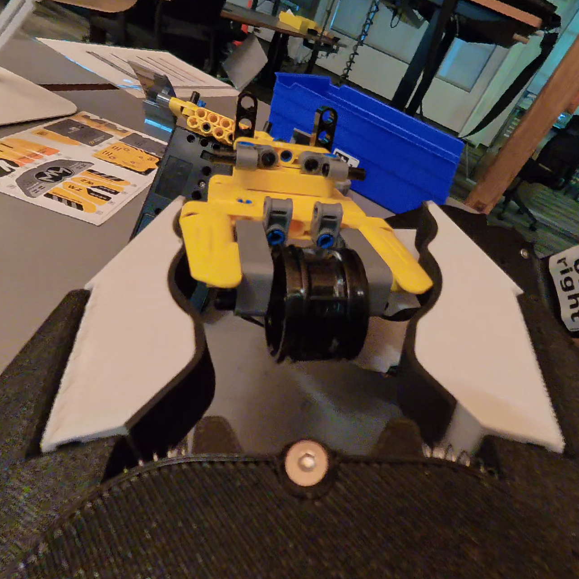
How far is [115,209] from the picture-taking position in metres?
0.31

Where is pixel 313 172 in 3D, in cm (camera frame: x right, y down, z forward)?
(1.0, -4.4, 13.0)

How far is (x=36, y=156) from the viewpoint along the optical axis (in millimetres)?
324

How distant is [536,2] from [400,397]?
178.7cm

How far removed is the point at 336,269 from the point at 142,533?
2.58 inches

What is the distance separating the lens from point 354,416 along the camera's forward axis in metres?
0.24

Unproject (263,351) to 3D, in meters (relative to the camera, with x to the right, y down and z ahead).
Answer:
(-0.015, 0.038, 0.253)

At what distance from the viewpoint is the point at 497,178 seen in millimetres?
2527

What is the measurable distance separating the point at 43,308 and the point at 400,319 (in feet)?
0.65

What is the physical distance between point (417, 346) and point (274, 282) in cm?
4.2

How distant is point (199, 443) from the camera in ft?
0.22

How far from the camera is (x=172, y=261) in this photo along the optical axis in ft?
0.33

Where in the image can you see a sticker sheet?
(53, 165)

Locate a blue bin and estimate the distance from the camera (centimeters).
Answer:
[372,147], 46.6 centimeters

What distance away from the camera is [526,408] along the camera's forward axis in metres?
0.07

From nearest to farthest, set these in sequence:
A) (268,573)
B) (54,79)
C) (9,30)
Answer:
1. (268,573)
2. (9,30)
3. (54,79)

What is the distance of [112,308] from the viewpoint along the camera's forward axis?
0.09 metres

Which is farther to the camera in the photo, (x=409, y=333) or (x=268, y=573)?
(x=409, y=333)

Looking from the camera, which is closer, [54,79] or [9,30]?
[9,30]
